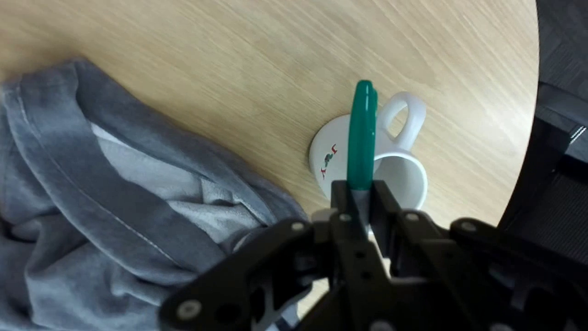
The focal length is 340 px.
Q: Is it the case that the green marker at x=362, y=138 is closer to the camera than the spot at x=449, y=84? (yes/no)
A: yes
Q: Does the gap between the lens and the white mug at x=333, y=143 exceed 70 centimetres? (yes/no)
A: no
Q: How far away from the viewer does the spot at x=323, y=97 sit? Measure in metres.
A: Depth: 0.371 metres.
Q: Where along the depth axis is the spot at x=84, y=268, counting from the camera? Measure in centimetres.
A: That's 30.2 centimetres.
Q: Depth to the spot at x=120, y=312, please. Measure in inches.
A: Around 12.7 inches.
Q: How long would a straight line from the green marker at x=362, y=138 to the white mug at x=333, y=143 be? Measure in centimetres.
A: Around 19.5 centimetres.
